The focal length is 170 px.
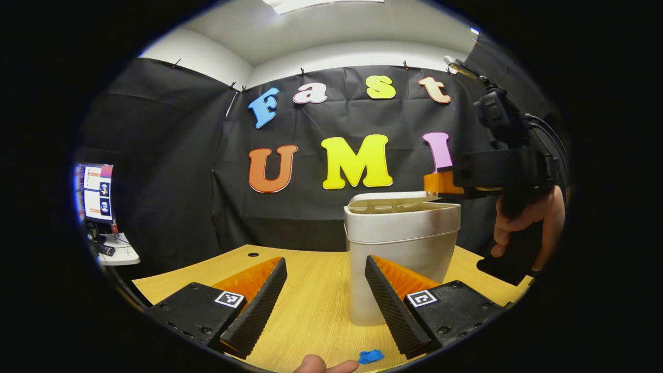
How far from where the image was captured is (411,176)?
727 mm

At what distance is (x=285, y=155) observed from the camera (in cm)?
83.2

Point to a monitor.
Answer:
(96, 192)

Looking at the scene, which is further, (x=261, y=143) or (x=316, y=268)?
(x=261, y=143)

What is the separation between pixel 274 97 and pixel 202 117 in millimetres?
498

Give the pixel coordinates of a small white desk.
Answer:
[119, 256]

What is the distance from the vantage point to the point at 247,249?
2.216 ft

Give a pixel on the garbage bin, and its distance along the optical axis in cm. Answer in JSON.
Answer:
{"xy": [401, 248], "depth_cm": 19.0}

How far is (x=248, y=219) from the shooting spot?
0.79m

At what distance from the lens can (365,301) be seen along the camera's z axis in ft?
0.67

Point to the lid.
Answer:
(388, 200)

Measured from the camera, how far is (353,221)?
0.21 meters

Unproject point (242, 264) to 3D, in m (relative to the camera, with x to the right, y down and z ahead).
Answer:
(-0.334, 0.318, 0.505)

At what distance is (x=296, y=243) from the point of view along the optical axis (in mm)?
750

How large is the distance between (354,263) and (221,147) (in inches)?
40.76

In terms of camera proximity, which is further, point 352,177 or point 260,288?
point 352,177

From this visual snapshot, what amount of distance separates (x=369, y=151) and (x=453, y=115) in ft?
2.02

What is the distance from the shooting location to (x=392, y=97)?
77.5 centimetres

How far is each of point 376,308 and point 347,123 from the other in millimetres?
877

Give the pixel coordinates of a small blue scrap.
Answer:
(372, 357)

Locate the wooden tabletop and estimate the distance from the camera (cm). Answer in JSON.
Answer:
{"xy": [311, 311], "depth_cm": 28.8}

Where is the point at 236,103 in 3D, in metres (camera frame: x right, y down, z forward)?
(-0.669, -0.709, 0.892)

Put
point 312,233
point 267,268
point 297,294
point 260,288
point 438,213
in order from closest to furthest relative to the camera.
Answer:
point 260,288
point 267,268
point 438,213
point 297,294
point 312,233
